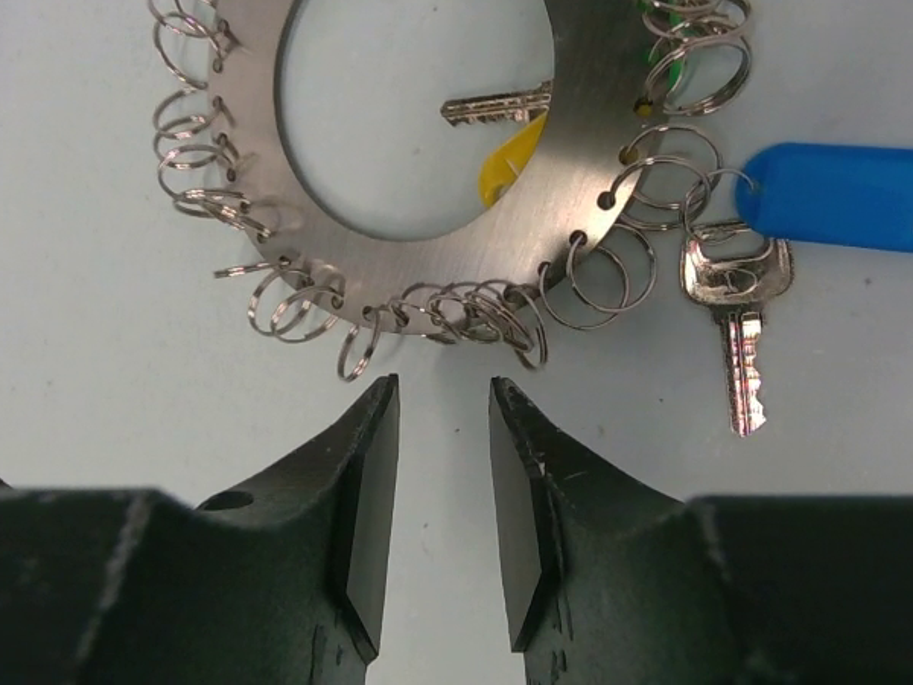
sensor-to-blue-headed key at [845, 198] distance:
13 cm
the blue-headed key at [845, 198] L-R distance from jaws:
9 cm right
